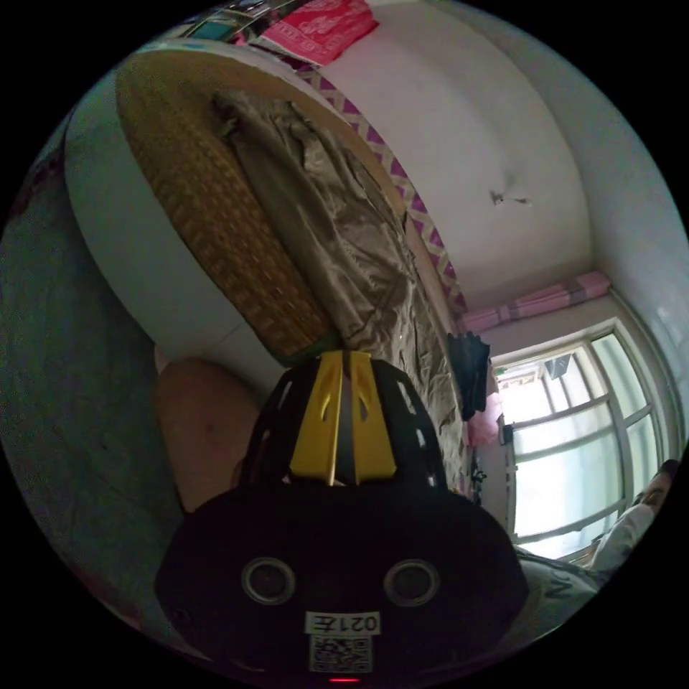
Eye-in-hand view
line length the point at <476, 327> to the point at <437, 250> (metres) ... 1.2
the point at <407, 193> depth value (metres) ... 1.9
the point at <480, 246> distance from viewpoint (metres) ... 2.1
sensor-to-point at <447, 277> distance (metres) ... 2.5
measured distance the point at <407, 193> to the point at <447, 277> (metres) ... 1.2
